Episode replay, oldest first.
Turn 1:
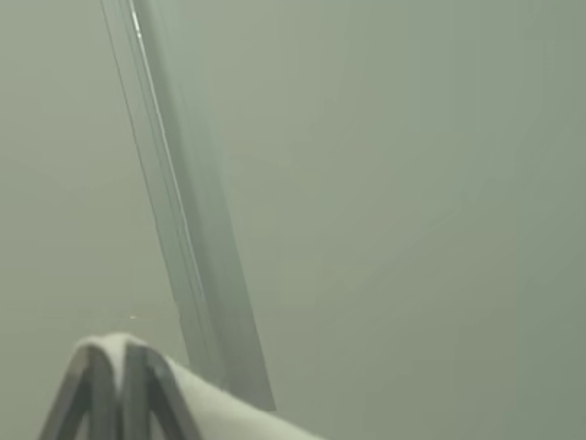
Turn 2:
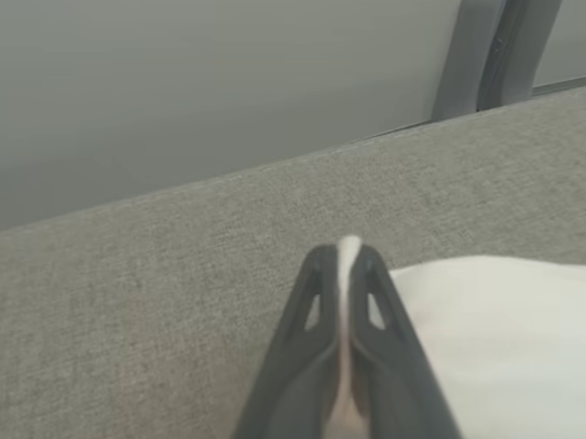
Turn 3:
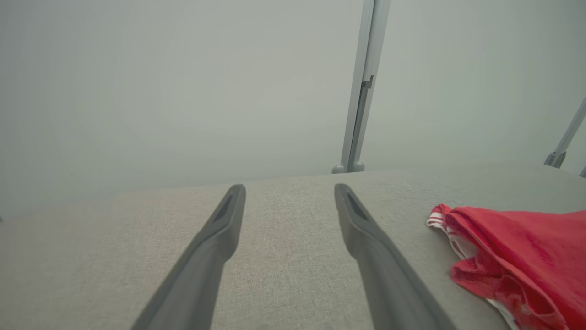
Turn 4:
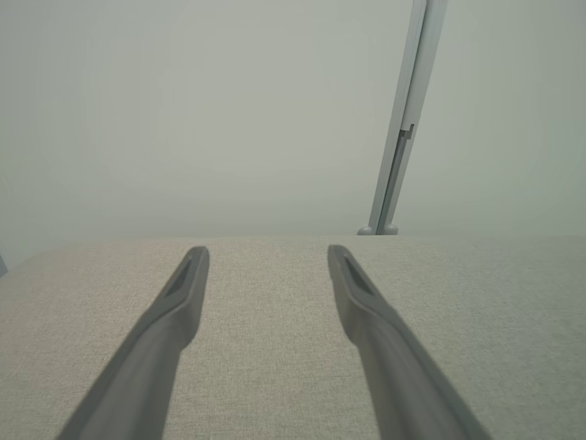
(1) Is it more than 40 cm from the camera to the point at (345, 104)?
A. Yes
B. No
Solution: A
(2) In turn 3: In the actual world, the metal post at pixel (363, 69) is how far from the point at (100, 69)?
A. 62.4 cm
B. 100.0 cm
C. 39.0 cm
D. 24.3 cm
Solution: A
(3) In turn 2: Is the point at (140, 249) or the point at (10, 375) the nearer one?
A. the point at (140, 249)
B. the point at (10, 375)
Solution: B
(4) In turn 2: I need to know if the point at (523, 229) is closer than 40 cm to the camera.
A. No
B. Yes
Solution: B
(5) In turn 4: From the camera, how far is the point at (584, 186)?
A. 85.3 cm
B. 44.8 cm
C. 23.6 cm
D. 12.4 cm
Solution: A
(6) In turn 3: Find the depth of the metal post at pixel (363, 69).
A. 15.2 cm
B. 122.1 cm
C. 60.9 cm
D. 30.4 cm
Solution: C
